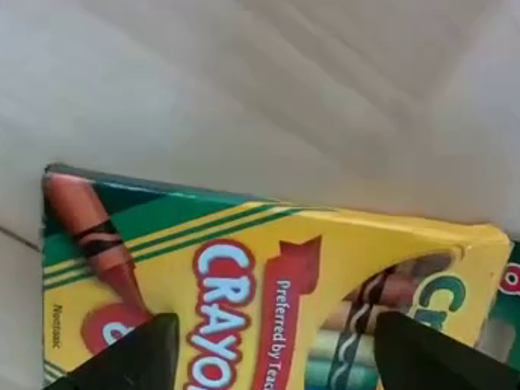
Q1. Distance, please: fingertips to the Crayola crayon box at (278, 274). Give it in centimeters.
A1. 1.9 cm

